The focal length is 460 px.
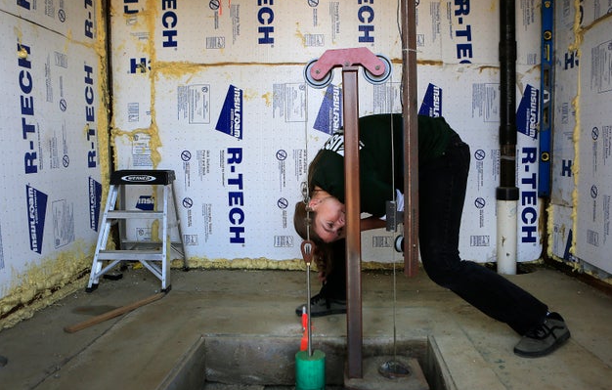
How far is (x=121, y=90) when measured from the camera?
299 centimetres

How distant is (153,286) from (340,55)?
1802mm

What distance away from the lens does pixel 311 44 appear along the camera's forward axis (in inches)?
112

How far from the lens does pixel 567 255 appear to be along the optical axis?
2651mm

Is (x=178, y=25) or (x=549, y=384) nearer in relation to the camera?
(x=549, y=384)

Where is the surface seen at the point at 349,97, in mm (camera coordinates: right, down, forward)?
(141, -316, 1478)

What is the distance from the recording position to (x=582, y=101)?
2.49m

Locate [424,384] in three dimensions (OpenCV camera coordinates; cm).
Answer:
(40, 63, 154)

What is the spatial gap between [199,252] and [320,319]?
1239 mm

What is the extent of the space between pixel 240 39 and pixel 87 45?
90cm

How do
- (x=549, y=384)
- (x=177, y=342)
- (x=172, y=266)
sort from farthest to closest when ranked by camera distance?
1. (x=172, y=266)
2. (x=177, y=342)
3. (x=549, y=384)

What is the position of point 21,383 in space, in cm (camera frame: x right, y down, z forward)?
(-93, 62, 155)

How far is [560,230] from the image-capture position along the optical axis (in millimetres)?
2727

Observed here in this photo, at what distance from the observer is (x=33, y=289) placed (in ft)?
7.47

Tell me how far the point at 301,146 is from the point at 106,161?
125 cm

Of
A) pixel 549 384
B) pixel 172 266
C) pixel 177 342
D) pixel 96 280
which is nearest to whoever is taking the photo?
pixel 549 384

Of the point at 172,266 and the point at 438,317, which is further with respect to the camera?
the point at 172,266

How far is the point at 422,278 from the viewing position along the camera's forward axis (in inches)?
106

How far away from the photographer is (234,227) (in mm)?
2976

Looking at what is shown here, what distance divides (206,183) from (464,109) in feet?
5.52

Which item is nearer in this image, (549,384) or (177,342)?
(549,384)

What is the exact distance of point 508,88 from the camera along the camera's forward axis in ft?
8.86

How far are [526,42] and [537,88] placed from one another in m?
0.29
